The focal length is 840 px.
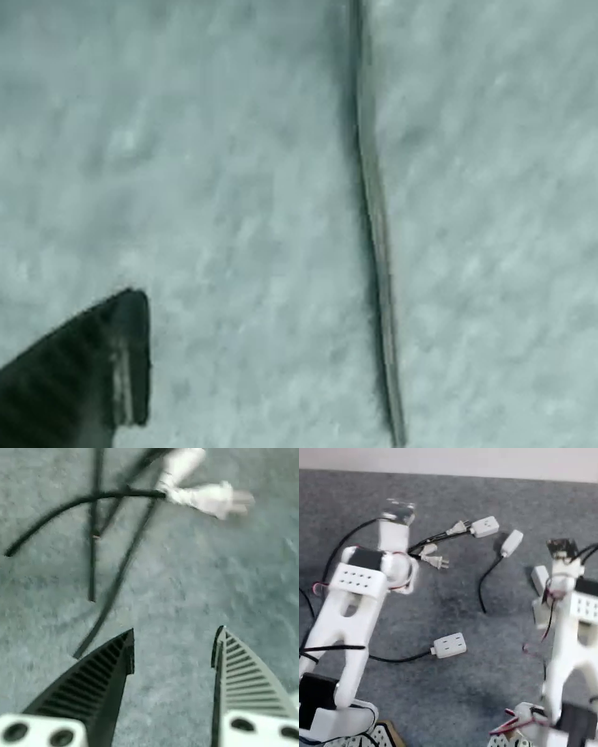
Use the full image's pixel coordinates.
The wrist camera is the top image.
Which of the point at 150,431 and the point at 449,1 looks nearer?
the point at 449,1

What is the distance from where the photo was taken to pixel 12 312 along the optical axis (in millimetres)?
183

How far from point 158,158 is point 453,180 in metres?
0.06

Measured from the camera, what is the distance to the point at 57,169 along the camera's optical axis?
0.17 metres

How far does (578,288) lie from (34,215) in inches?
4.82

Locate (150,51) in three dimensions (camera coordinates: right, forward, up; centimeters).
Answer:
(-3.0, 16.7, 3.5)

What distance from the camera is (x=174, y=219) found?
18.0 centimetres

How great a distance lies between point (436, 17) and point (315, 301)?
67mm

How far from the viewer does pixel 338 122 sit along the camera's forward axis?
0.18 meters

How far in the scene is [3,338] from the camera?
0.18 m

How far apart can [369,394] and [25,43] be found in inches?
4.39

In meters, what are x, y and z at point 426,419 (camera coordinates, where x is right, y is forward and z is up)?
(0.030, 0.208, -0.046)

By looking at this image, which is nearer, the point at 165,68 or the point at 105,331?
the point at 105,331

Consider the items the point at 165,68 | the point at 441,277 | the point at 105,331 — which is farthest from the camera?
the point at 441,277

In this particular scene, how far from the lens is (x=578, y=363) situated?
208 millimetres

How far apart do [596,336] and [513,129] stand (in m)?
0.06

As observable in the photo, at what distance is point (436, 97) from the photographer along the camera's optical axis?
0.18m

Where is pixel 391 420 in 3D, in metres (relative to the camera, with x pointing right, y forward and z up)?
(0.021, 0.207, -0.046)

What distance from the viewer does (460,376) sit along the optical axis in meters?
0.20

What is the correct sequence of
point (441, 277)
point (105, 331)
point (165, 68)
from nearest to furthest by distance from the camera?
point (105, 331) → point (165, 68) → point (441, 277)

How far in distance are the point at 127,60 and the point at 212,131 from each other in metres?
0.02

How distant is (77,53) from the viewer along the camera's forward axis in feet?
0.54

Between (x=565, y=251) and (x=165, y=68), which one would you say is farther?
(x=565, y=251)
